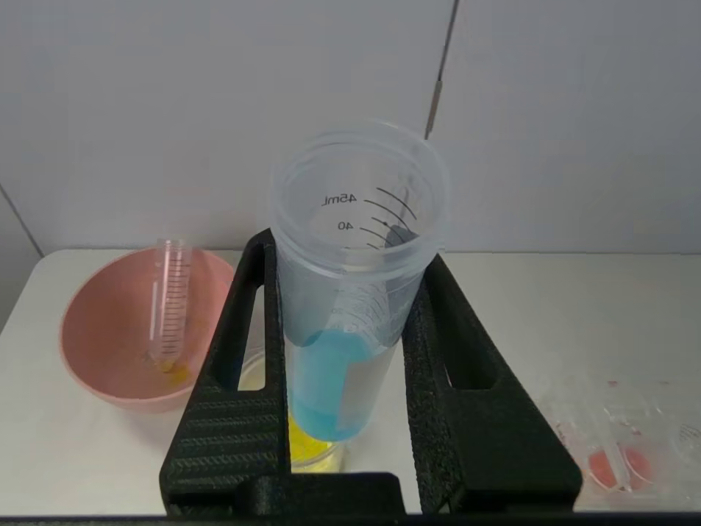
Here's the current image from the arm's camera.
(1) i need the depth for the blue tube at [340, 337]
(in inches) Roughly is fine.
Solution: 4
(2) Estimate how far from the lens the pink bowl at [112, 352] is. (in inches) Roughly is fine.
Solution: 15
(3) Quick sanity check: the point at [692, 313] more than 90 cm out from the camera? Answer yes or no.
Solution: No.
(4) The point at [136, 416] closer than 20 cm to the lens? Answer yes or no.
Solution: No.
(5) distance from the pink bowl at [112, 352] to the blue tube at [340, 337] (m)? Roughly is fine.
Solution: 0.36
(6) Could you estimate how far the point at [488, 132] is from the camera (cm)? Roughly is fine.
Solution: 42
